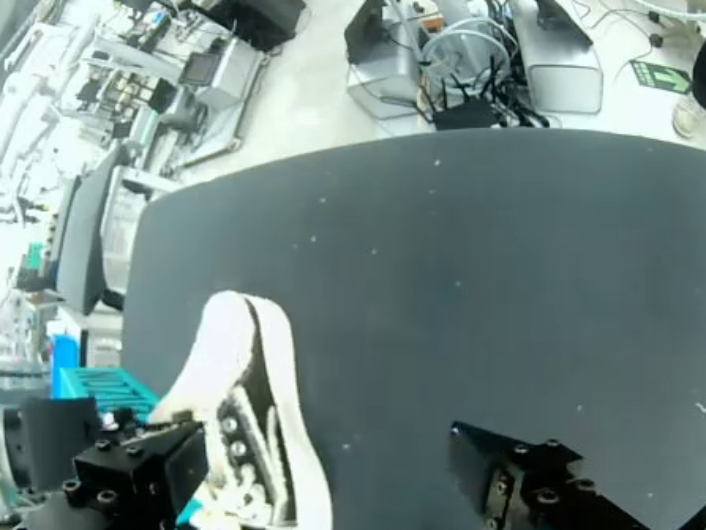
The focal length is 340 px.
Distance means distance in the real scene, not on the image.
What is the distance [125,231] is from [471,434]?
9.897ft

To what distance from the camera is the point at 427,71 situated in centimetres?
85.9

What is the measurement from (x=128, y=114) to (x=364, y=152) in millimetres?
3854

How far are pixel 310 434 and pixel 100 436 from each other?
0.663ft

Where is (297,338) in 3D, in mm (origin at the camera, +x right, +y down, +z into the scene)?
(-56, 74, 331)

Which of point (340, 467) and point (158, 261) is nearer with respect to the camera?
point (340, 467)

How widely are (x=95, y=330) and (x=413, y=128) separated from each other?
1439 millimetres

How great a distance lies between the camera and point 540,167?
0.770 ft

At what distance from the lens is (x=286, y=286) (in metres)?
0.353

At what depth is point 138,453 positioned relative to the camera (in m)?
0.058

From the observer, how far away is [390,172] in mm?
311

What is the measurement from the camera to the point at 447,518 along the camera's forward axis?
0.209 meters

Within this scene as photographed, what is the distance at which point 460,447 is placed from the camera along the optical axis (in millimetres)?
87

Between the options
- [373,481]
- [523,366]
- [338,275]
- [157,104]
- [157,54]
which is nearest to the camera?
[523,366]

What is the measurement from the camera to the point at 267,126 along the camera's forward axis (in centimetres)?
166.8

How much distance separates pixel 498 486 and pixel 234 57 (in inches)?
87.64

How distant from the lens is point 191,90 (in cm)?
171.8

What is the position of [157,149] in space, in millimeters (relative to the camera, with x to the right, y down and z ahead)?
(-1807, -1178, 2648)

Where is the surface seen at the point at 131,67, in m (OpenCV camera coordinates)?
(-1.314, -1.321, 1.476)

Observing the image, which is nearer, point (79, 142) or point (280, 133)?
point (280, 133)

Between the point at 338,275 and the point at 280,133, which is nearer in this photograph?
the point at 338,275

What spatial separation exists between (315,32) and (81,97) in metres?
2.516

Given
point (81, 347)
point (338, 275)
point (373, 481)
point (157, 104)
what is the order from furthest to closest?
1. point (157, 104)
2. point (81, 347)
3. point (338, 275)
4. point (373, 481)
